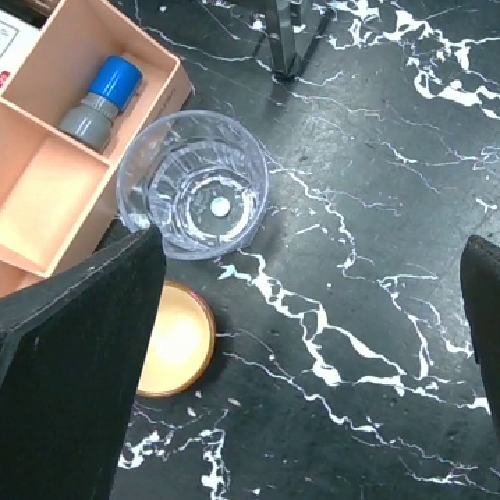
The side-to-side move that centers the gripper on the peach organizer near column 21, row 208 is 193 millimeters left.
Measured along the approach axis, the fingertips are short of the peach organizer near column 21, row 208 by 133 millimeters.
